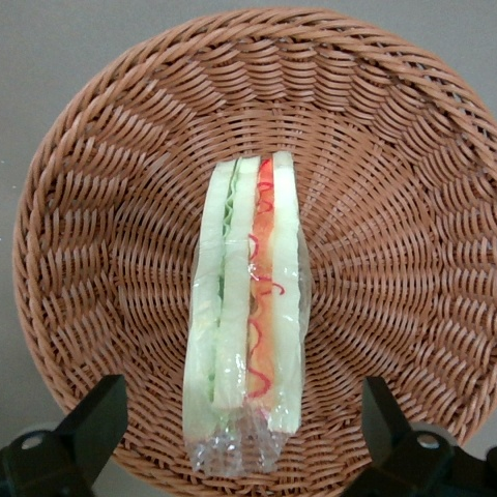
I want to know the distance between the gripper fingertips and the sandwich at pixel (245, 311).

approx. 3.0 cm

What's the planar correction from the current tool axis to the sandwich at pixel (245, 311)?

left 0.1 cm, then up 2.5 cm

